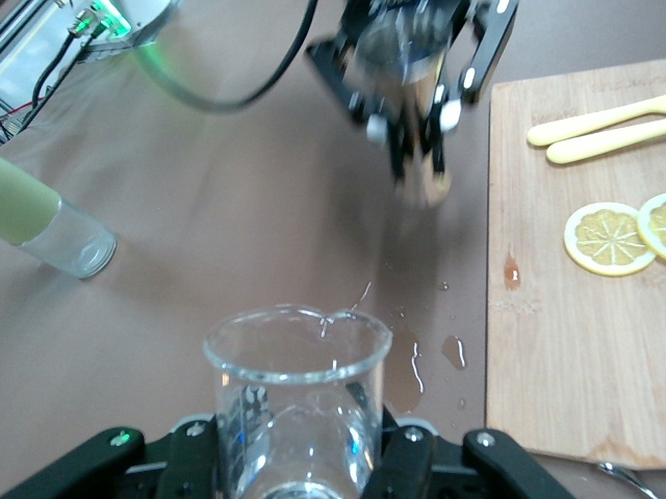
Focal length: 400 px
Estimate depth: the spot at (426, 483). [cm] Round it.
Approx. 9 cm.
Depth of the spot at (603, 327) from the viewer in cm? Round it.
Approx. 26 cm.
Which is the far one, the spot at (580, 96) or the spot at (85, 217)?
The spot at (85, 217).
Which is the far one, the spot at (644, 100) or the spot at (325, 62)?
The spot at (644, 100).
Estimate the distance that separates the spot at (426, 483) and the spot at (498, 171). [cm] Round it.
Approx. 31 cm.
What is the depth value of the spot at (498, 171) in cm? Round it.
Approx. 35 cm.
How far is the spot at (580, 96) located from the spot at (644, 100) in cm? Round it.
Approx. 5 cm.
